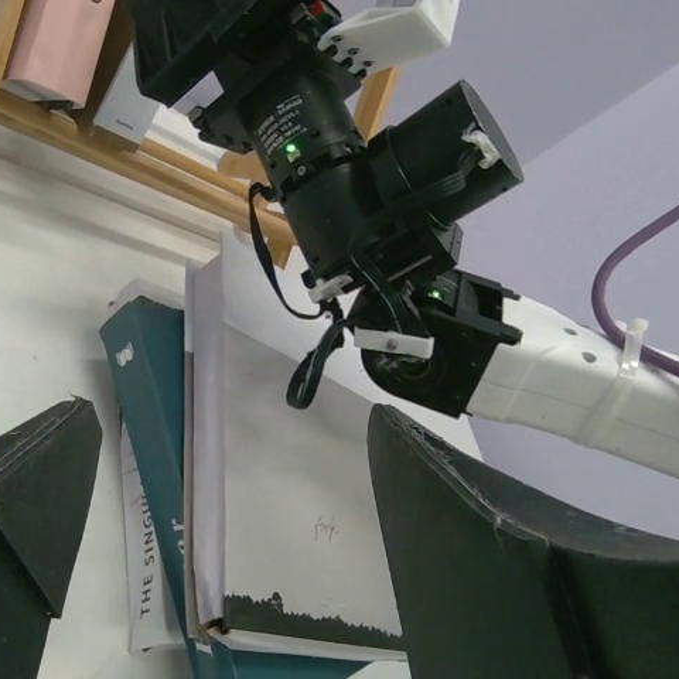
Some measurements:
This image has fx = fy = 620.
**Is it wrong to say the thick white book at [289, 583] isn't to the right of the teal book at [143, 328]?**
Yes

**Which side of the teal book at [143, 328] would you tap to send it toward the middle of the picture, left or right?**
Left

